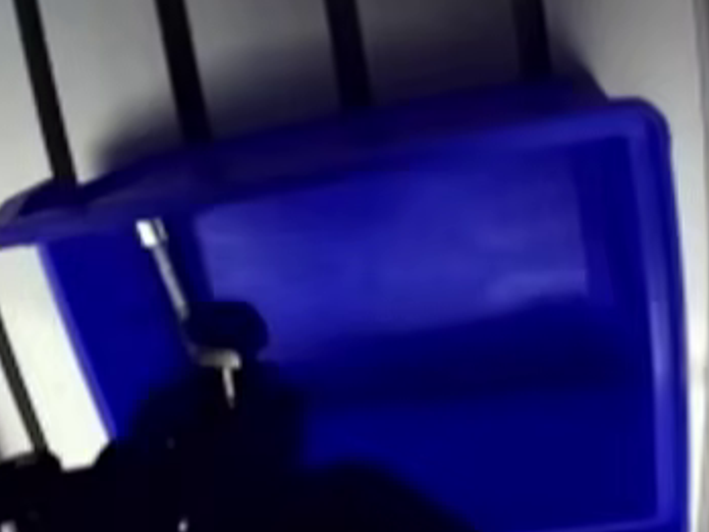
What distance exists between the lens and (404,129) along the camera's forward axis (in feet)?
0.519

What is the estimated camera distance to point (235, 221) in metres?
0.232

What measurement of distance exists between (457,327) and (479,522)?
6.6 centimetres

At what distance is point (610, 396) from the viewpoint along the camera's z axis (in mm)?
214

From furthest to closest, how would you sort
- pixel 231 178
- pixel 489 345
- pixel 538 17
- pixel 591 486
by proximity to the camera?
pixel 489 345 → pixel 538 17 → pixel 591 486 → pixel 231 178

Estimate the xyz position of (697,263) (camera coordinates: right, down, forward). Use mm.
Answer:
(99, -2, 211)

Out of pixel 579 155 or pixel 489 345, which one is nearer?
pixel 579 155

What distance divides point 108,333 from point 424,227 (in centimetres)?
9.8

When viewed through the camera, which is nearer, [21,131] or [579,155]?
[579,155]

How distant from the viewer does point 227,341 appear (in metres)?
0.161

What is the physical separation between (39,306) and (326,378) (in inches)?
4.18

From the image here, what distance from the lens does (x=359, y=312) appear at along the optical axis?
235 millimetres

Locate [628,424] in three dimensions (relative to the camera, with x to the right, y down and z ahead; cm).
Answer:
(7.5, 4.3, 20.1)

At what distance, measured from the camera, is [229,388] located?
0.528 ft

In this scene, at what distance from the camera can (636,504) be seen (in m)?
0.171

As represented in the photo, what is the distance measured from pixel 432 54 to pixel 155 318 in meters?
0.116

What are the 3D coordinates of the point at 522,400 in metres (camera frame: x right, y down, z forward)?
(0.049, 0.039, 0.224)

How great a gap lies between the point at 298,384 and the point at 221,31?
11.2 cm

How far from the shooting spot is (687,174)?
203 mm

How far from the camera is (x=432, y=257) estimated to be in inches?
8.82

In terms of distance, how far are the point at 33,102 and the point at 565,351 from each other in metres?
0.184

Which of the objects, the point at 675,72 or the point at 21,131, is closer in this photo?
the point at 675,72

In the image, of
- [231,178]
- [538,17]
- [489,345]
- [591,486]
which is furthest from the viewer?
[489,345]
